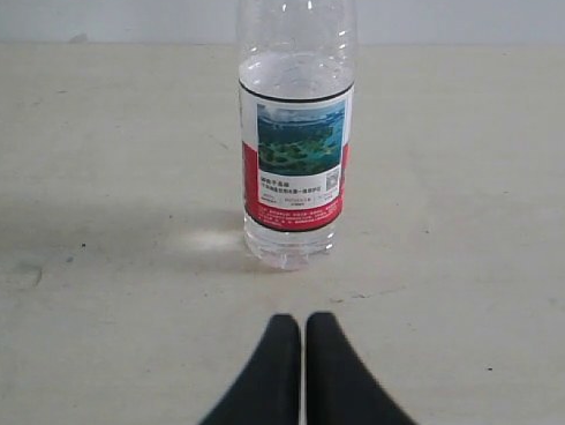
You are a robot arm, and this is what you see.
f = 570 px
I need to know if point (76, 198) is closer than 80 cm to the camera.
yes
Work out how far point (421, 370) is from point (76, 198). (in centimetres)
27.8 cm
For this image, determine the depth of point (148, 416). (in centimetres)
29.2 cm
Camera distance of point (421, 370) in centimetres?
30.9 cm
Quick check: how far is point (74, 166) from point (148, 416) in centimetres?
24.3 cm
